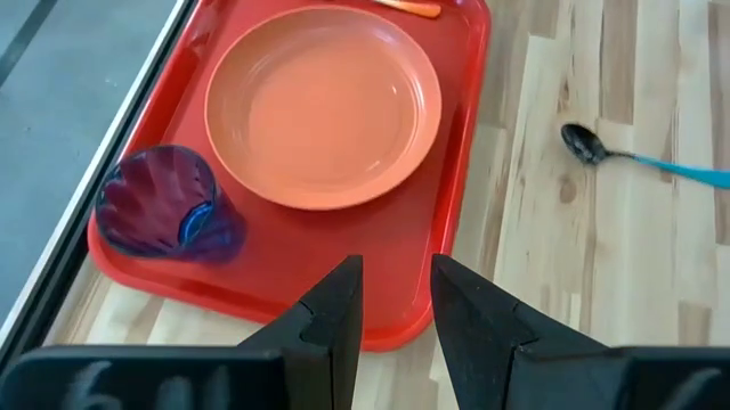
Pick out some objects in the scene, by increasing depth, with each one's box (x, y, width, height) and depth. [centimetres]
blue cup: [95, 146, 150, 117]; 33.6 cm
red tray: [88, 0, 402, 351]; 37.5 cm
spoon with blue handle: [561, 123, 169, 66]; 40.0 cm
orange plate: [205, 6, 236, 204]; 42.3 cm

